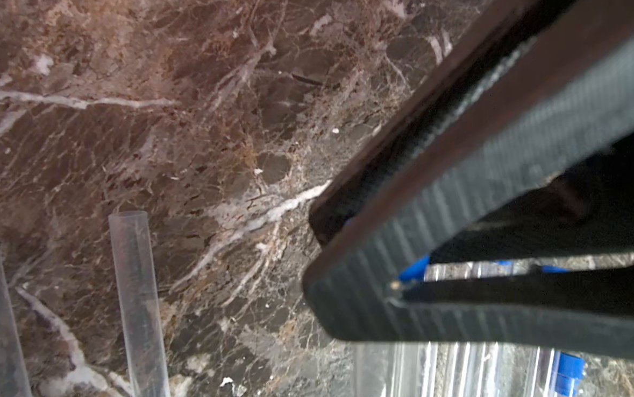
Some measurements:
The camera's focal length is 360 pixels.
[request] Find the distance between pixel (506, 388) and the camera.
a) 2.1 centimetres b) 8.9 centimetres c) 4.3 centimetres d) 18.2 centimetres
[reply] d
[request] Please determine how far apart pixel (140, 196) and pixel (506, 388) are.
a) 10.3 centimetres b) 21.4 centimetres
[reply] b
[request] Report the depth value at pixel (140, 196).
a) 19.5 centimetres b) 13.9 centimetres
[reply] a
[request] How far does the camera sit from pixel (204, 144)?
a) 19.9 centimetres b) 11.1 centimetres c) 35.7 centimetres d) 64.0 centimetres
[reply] a
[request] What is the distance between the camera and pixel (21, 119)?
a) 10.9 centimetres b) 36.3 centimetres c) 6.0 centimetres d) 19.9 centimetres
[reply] d
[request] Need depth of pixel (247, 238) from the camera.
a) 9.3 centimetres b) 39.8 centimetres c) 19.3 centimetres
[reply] c
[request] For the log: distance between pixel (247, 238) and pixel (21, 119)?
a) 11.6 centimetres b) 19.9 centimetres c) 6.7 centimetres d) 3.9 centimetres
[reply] a
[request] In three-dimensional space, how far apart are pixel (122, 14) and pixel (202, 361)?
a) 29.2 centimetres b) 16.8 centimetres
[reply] b
